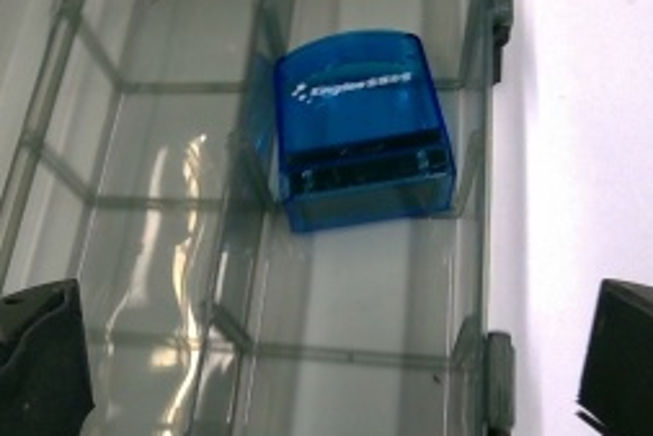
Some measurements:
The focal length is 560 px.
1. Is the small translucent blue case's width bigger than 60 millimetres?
no
